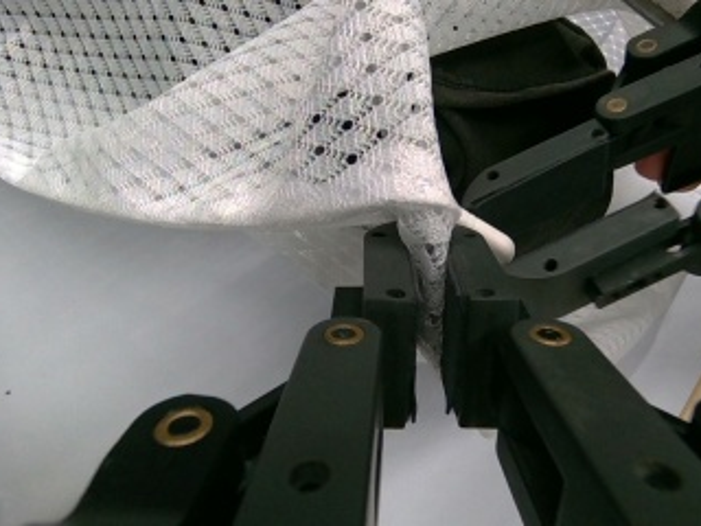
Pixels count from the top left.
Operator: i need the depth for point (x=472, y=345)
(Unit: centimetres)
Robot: 7.9 cm
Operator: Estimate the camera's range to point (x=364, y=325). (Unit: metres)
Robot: 0.074 m
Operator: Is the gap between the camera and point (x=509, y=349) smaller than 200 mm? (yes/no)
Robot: yes
